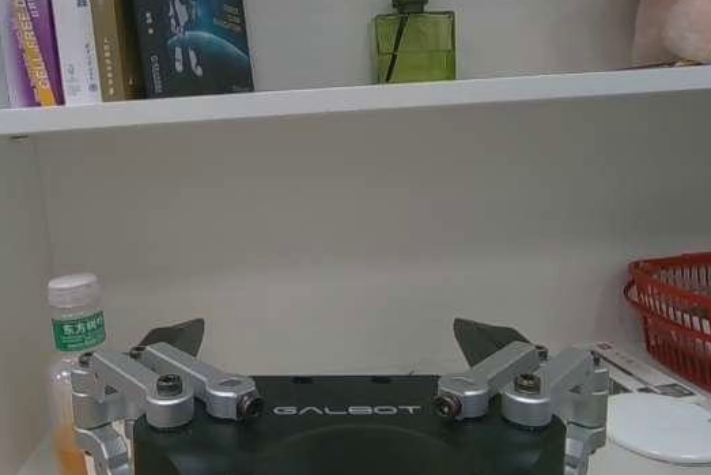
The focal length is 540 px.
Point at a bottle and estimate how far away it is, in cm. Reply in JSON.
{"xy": [413, 42], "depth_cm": 60.1}
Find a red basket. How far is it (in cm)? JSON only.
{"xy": [688, 324], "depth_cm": 57.9}
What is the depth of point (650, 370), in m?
0.595
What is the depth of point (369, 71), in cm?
63.7
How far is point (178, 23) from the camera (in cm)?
46.3
